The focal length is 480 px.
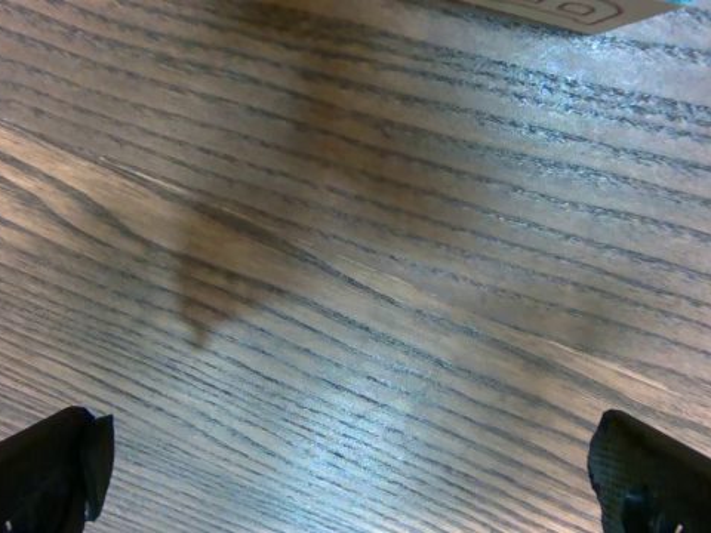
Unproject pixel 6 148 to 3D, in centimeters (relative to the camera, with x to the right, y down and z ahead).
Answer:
(-8.0, -2.7, 10.6)

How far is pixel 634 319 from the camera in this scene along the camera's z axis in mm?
110

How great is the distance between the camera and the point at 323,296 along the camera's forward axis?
11.3cm

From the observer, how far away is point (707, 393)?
0.115 metres

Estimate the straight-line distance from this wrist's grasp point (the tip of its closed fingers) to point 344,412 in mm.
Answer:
28

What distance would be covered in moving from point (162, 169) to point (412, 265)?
0.197ft

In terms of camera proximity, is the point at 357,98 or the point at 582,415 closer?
the point at 357,98

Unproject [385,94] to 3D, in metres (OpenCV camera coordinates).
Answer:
(0.006, -0.035, 0.098)

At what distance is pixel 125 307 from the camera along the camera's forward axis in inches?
4.62

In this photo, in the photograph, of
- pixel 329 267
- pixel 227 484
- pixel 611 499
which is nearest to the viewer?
pixel 611 499

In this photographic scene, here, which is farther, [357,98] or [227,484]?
[227,484]

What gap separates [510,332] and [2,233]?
0.124m

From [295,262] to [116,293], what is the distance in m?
0.046

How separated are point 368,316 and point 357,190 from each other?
3.0cm

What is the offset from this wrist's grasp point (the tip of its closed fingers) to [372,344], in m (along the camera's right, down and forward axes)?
(0.009, -0.015, 0.021)

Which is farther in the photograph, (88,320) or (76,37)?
(88,320)

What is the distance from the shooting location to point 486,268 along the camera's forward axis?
0.108 metres

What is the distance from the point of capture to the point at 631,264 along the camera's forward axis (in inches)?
4.17

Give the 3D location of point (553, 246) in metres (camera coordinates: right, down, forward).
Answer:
(0.043, -0.004, 0.106)

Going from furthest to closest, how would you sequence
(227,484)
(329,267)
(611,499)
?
1. (227,484)
2. (329,267)
3. (611,499)

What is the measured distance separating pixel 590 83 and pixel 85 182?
0.110 metres

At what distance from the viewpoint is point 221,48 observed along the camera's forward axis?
0.097 m

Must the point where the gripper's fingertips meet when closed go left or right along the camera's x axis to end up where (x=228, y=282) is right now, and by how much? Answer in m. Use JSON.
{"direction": "left", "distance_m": 0.025}

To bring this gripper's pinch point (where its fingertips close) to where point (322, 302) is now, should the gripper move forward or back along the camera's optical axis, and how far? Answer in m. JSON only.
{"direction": "forward", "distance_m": 0.019}

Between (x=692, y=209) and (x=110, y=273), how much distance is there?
13.1cm

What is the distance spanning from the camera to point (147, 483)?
0.135 m

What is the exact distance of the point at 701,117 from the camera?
0.096 m
